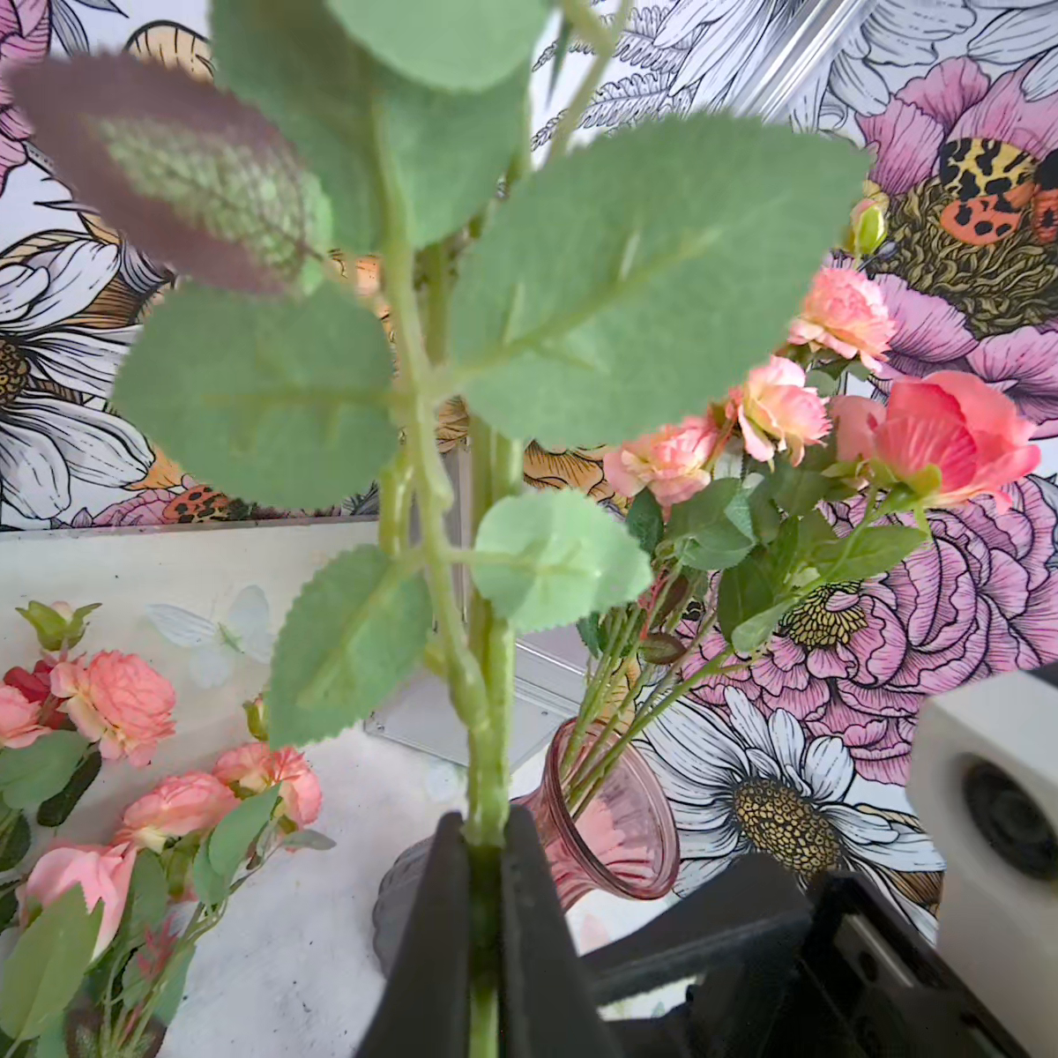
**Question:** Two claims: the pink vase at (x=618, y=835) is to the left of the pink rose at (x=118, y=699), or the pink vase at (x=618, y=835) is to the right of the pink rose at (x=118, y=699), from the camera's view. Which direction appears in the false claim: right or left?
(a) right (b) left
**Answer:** b

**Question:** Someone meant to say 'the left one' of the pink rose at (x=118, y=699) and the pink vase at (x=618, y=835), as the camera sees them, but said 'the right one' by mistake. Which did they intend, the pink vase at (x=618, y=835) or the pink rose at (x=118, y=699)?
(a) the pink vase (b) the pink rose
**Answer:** b

